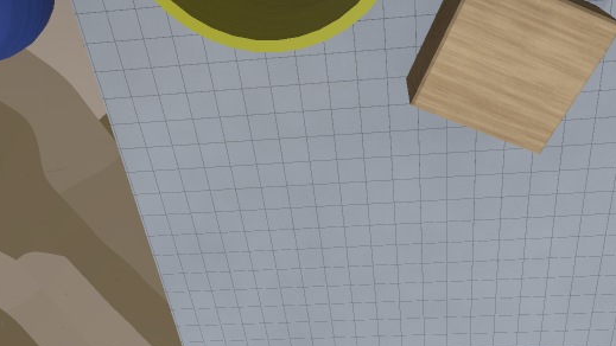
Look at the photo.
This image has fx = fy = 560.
Is the spot at (x=170, y=212) at less than 5.4 in from the camera? Answer yes or no.
no
Is the spot at (x=452, y=267) at less than 6 in from the camera? Answer yes or no.
no
Is the spot at (x=319, y=52) at less than 6.6 in from the camera? Answer yes or no.
no
Is the spot at (x=361, y=324) at less than 5.9 in from the camera? Answer yes or no.
no
Is the block at (x=508, y=55) at less than 14 in from the camera? Answer yes or no.
yes
Is the spot at (x=471, y=178) at less than 4.1 in from the camera? Answer yes or no.
no
